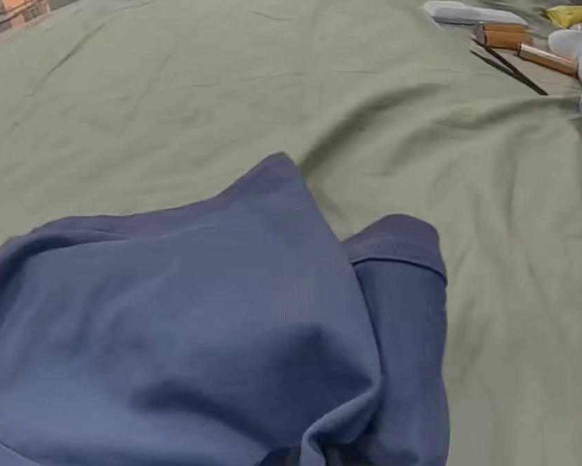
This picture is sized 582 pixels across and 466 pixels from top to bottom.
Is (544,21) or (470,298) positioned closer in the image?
(470,298)

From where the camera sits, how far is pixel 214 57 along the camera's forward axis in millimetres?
414

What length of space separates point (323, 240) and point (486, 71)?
1.014ft

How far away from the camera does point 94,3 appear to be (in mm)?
817

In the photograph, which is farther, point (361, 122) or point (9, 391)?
point (361, 122)

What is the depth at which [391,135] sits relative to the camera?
0.914 ft

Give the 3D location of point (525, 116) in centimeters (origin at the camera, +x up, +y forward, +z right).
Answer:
(10.5, 29.2, 19.8)

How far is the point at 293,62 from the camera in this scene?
38.0 cm

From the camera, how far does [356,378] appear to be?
12.2cm

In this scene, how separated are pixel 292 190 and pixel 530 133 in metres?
0.22

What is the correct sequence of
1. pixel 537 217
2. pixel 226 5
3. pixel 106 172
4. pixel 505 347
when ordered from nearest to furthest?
pixel 505 347 < pixel 537 217 < pixel 106 172 < pixel 226 5

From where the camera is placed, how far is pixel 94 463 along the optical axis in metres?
0.12

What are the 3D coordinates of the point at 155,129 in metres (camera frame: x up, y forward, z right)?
(0.089, 0.318, -0.114)

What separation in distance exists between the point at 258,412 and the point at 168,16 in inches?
25.39

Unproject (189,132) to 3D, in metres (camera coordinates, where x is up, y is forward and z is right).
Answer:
(0.082, 0.307, -0.082)

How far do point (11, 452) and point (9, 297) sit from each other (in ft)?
0.28

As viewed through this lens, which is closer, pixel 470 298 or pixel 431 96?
pixel 470 298

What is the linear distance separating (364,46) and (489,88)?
14.4 centimetres

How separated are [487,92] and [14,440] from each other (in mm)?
416

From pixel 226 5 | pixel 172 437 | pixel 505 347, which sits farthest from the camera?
pixel 226 5

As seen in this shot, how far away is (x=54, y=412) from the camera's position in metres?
0.14

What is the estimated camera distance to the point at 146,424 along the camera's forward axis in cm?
12.9

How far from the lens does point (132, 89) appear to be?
1.259 ft
